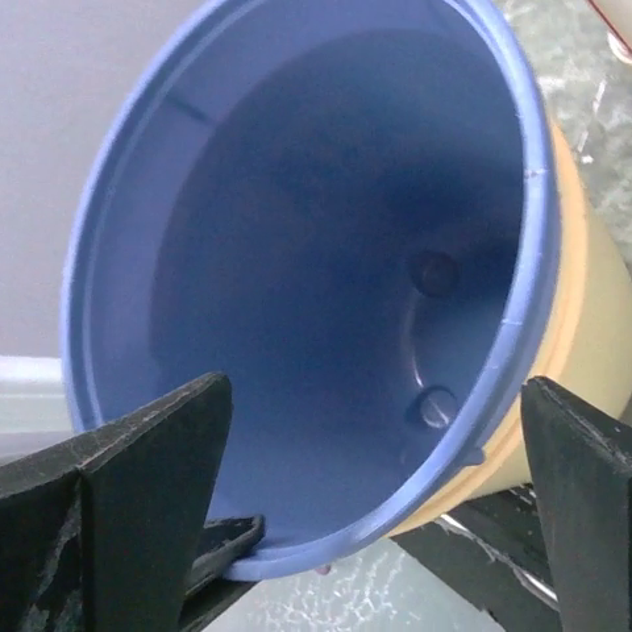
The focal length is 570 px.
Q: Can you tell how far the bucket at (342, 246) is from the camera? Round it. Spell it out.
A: Thirty-eight centimetres.
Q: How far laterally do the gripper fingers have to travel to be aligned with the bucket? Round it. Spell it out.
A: Three centimetres to the left.
